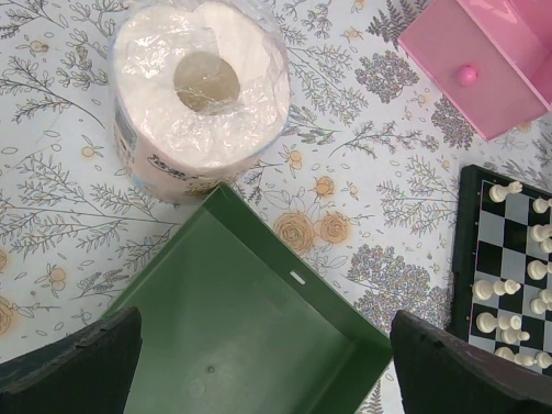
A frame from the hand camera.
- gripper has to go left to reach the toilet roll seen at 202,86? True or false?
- true
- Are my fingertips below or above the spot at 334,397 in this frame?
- above
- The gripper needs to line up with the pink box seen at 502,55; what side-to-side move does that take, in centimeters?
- right: 21.2 centimeters
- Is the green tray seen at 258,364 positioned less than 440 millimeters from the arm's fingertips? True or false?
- true
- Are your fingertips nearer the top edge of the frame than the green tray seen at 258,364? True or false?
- true
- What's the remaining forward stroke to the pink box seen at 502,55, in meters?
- 0.313 meters
